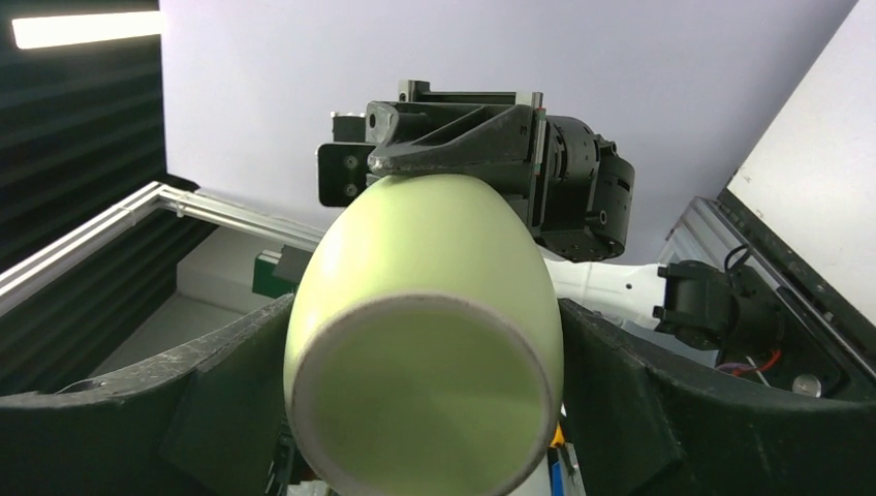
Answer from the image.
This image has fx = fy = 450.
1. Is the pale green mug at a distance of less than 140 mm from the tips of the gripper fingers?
yes
